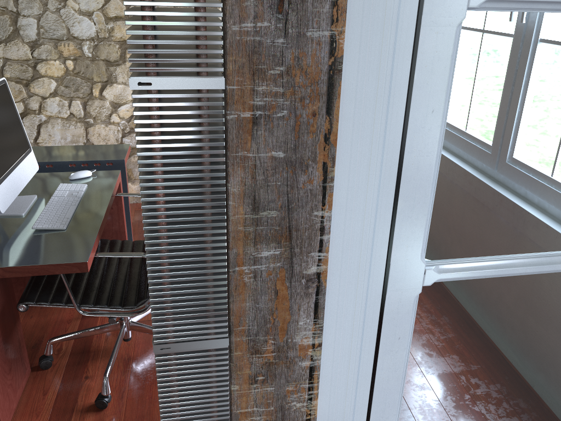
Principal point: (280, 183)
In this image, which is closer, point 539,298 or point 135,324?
point 539,298

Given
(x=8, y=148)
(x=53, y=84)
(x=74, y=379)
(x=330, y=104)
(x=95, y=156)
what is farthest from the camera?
(x=53, y=84)

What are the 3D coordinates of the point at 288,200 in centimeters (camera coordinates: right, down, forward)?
(1, 2, 69)

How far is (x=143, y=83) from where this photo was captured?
1.95 feet

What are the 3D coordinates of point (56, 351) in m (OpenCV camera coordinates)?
(-1.04, 0.78, 2.25)

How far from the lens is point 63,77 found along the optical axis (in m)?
3.36

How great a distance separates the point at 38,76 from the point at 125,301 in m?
2.12

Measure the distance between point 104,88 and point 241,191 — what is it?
10.1 ft

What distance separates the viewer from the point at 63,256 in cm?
164

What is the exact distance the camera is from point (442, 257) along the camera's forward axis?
80 centimetres

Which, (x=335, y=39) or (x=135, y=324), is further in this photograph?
(x=135, y=324)

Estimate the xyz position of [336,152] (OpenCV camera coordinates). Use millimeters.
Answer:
(79, -43, 682)

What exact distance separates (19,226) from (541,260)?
68.7 inches

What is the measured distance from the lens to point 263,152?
654 millimetres

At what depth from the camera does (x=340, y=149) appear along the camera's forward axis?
2.23 feet

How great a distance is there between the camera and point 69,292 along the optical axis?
5.88ft

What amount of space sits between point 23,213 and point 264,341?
1513mm

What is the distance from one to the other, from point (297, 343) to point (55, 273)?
113 centimetres

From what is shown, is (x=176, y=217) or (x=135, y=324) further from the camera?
(x=135, y=324)

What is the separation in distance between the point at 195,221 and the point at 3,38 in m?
3.21

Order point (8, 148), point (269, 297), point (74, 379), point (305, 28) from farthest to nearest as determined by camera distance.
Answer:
point (74, 379), point (8, 148), point (269, 297), point (305, 28)

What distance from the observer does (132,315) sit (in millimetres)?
1880

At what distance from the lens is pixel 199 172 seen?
0.64 meters
